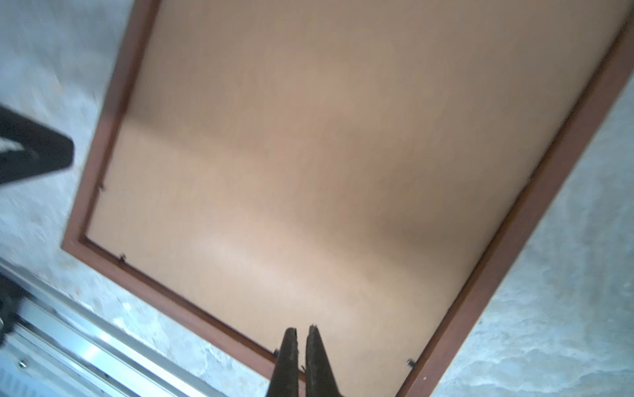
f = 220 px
1. Pixel (436, 222) vs pixel (52, 309), which is nearer the lens?
pixel (436, 222)
2. How much farther into the scene does pixel (335, 285) lie than pixel (286, 369) (cm)? Leave out the unit.
11.5
3. How far is pixel (156, 324) to pixel (52, 309) (cm)? Leave out the unit.
12.1
